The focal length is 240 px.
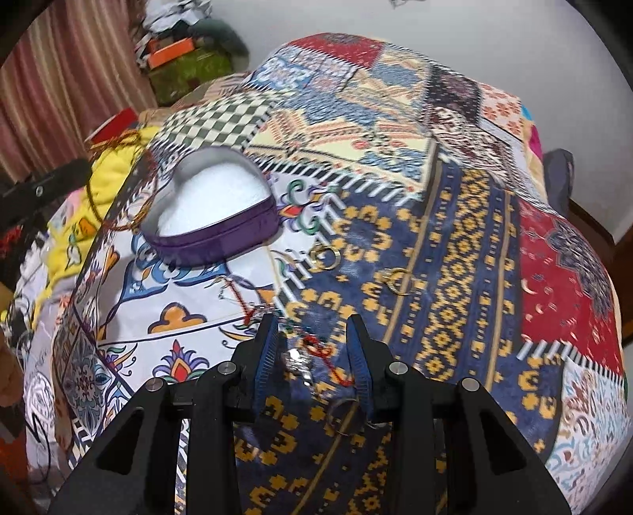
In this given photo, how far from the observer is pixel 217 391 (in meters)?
0.07

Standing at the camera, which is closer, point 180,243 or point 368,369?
point 368,369

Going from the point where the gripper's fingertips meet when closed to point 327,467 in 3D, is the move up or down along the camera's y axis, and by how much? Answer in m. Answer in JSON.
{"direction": "down", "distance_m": 0.071}

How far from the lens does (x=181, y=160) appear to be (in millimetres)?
173

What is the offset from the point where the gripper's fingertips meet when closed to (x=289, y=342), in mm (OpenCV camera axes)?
(-12, 9, 3)

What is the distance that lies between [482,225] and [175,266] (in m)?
0.23

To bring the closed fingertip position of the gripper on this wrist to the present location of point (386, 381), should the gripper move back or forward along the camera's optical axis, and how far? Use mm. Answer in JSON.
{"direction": "back", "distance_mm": 55}

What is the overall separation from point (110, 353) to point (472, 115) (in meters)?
0.69

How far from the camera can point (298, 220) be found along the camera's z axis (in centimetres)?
18.3

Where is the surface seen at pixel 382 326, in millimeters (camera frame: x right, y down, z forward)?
(44, 38, 138)

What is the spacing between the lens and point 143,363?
0.12 m

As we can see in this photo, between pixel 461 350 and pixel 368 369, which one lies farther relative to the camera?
pixel 461 350

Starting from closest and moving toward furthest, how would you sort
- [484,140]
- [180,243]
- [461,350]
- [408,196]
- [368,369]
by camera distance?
[368,369] < [461,350] < [180,243] < [408,196] < [484,140]

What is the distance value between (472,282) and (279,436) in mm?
157

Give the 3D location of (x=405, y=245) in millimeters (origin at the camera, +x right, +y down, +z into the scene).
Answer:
(67, -11, 160)

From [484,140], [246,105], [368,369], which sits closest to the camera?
[368,369]

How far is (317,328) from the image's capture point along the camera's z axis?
0.449ft

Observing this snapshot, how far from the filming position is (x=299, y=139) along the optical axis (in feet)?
0.66

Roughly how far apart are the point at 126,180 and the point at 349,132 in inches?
11.21

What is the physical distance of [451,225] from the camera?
15.6 cm

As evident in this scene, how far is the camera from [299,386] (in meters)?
0.12

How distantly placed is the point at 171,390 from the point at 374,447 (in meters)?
0.11

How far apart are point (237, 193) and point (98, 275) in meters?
0.15

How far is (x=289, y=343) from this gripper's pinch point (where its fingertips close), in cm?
1.5

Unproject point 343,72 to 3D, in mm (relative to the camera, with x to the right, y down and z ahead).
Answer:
(82, -452, 452)

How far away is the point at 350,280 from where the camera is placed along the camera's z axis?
0.16m

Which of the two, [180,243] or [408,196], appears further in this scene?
[408,196]
